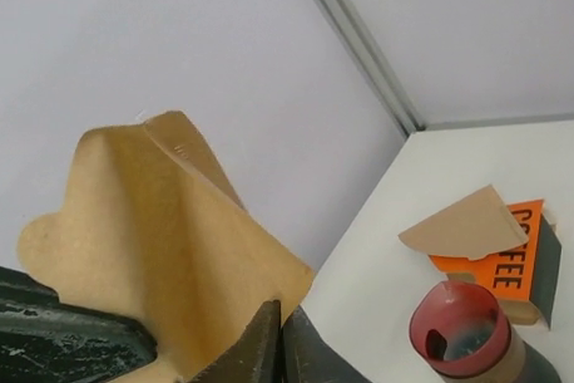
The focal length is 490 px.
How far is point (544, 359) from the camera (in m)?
0.414
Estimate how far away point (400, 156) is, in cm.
78.9
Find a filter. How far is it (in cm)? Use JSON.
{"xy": [153, 242], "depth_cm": 13.1}
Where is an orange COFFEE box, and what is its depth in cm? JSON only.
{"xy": [519, 255], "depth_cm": 46.1}
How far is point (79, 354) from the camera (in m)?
0.120
